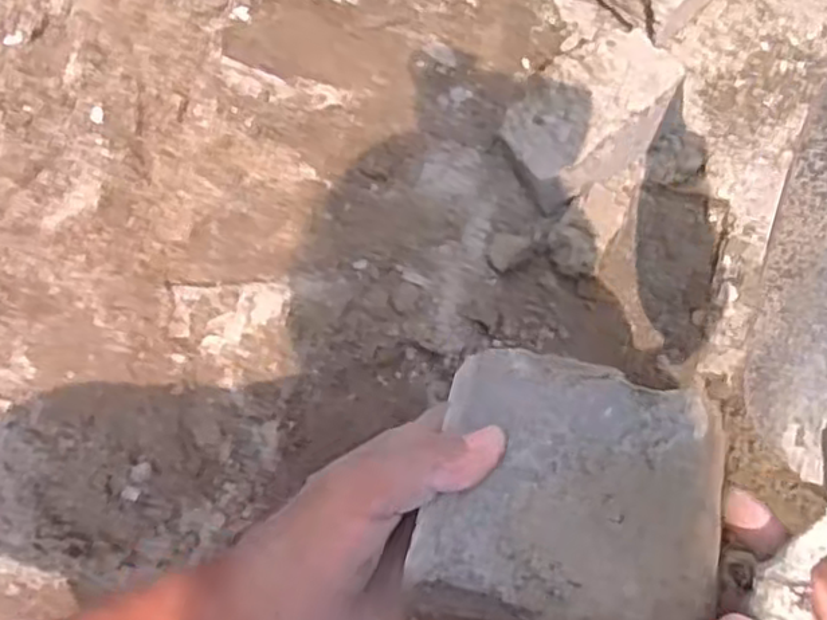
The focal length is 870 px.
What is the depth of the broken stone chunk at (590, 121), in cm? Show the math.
Endpoints: (512, 161), (678, 60)
Real size ≈ 11.9 cm
Size in the image = √((678 − 512)² + (161 − 60)²) = 194 px
Distance from the camera = focal length × real size ÷ size in the image = 870 × 11.9 ÷ 194 = 53.4 cm
